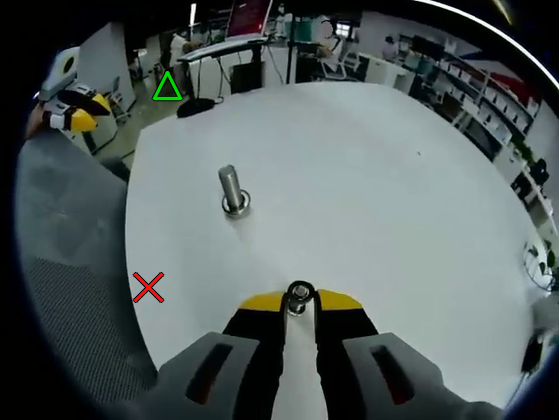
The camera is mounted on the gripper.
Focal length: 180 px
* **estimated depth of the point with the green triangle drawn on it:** 295.4 cm
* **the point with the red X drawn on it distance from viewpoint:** 15.5 cm
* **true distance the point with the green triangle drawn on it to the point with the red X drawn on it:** 513.0 cm
